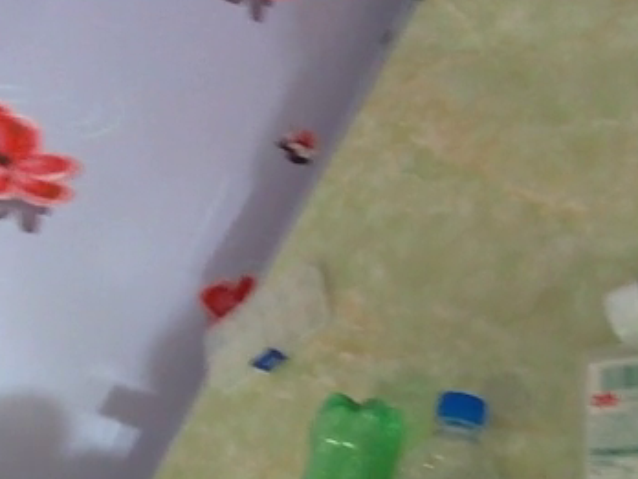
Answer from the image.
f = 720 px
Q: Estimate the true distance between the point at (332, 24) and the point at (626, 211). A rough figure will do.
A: About 398 mm
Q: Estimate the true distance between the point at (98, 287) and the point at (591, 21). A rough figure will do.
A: About 473 mm
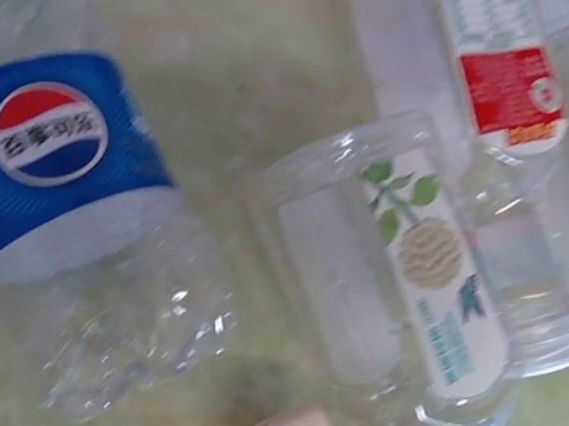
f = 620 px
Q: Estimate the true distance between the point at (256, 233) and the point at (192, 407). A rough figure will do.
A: About 67 mm
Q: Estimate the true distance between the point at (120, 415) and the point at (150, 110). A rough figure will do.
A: About 106 mm
